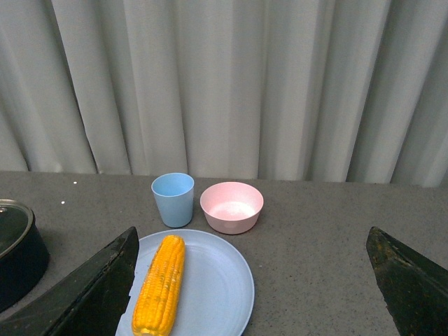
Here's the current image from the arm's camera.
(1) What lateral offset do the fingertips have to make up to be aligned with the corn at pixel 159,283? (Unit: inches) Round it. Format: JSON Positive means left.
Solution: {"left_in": 4}
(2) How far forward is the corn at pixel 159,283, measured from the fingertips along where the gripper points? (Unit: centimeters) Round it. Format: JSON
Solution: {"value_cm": 16}
